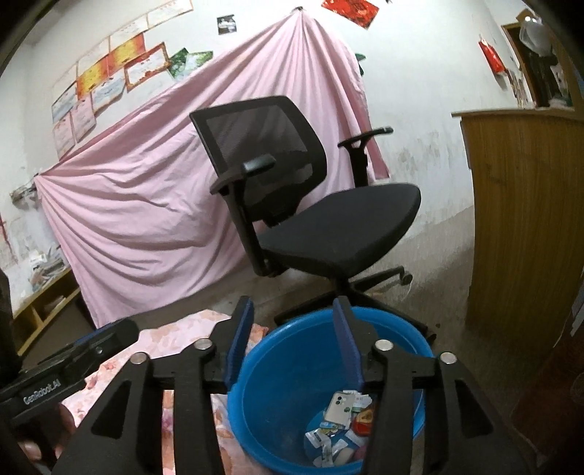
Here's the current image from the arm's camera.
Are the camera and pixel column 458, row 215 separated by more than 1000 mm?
Yes
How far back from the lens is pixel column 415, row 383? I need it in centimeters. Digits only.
6.1
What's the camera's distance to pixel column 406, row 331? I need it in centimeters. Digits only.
26.5
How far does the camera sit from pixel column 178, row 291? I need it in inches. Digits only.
42.2
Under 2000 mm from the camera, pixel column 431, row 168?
Yes
